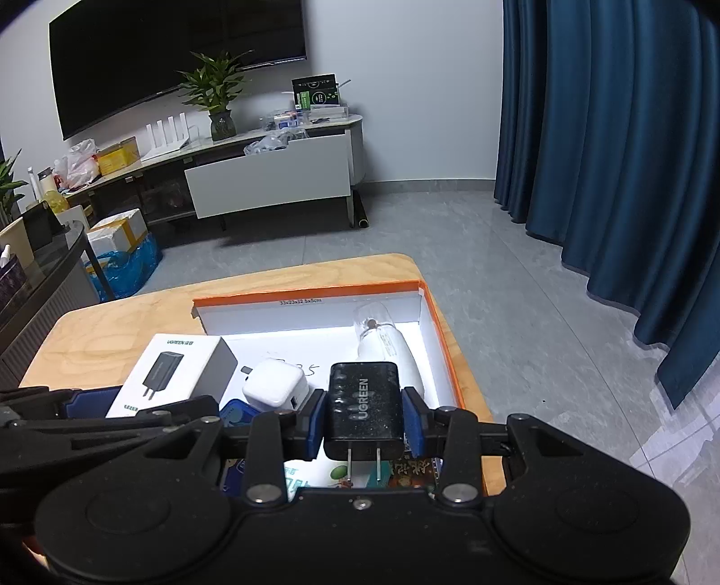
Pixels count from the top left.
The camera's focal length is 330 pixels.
| how much farther the point at (400, 275) is than the point at (304, 477) | 225 millimetres |
| estimated depth of the point at (465, 425) | 84 millimetres |
| the point at (573, 336) depth value | 815 millimetres |
| range to the point at (311, 443) | 90 millimetres |
| the point at (363, 297) distance from the point at (465, 425) | 226 millimetres |
| the point at (257, 65) depth estimate | 1087 millimetres |
